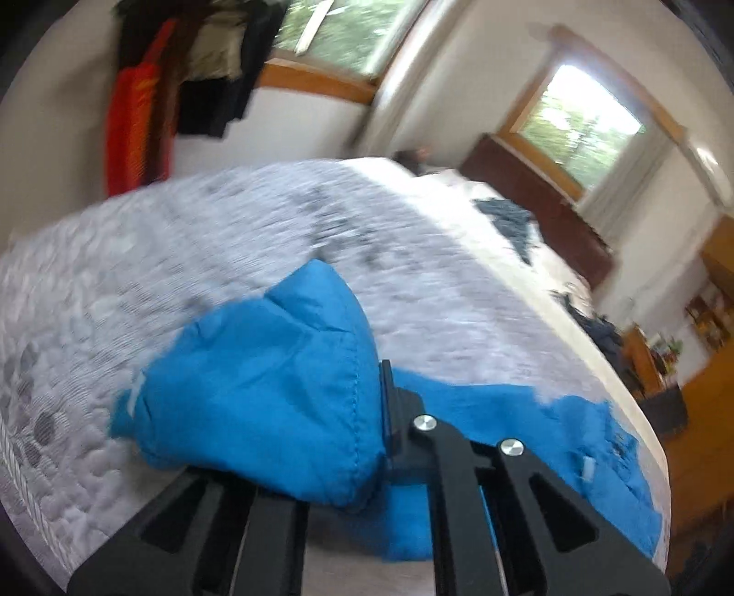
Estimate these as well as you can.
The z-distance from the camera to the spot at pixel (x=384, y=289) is 12.5 in.
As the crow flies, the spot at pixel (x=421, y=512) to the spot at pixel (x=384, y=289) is 9.1 in.
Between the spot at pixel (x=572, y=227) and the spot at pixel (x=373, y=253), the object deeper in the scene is the spot at pixel (x=572, y=227).
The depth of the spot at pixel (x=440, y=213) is 23.5 in.
